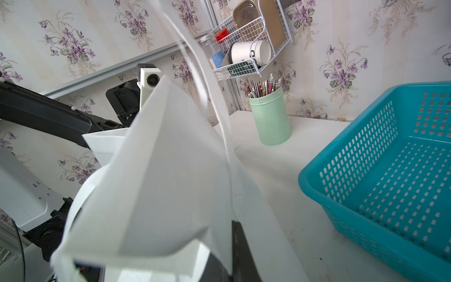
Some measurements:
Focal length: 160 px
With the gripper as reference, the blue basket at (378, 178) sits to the right.
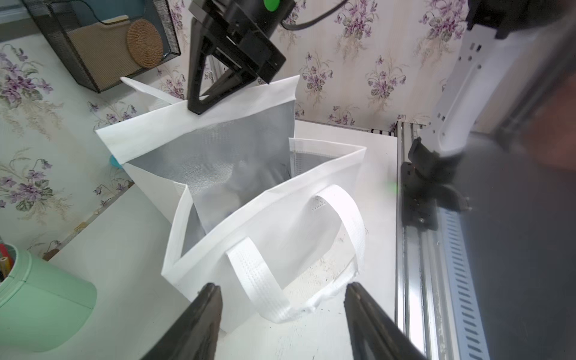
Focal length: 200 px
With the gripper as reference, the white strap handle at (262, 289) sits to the left.
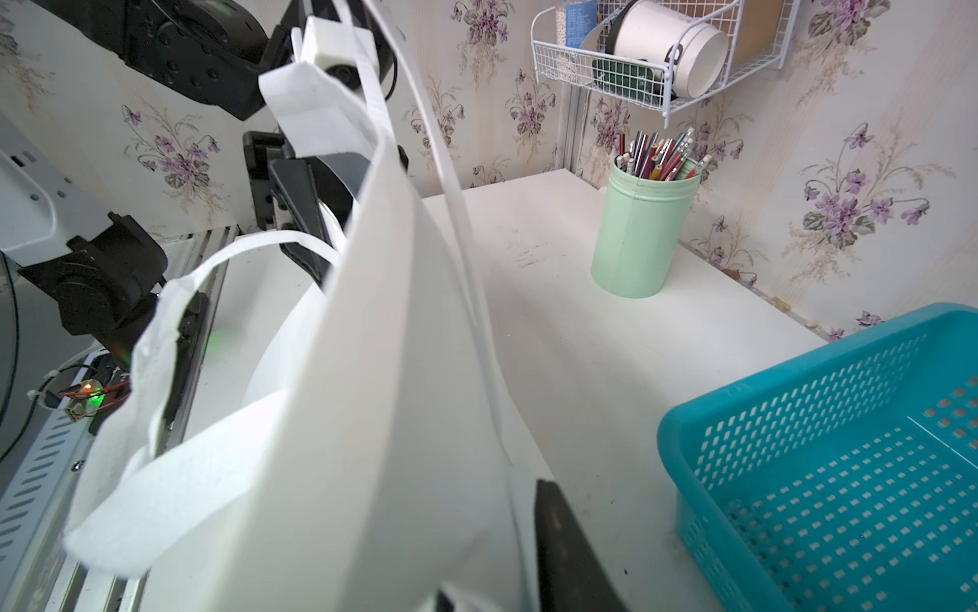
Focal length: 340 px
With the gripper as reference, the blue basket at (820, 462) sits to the right.
